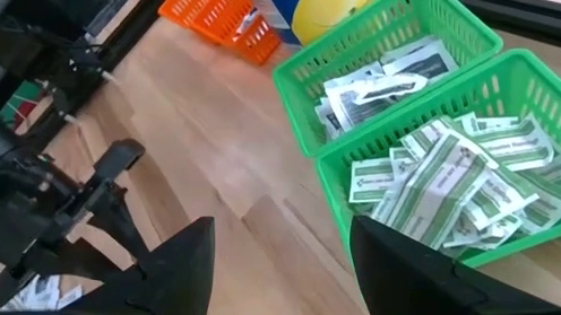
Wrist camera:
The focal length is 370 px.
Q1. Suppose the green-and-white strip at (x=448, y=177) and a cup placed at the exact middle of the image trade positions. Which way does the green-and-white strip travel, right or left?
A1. Left

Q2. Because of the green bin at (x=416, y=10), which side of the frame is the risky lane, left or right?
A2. Right

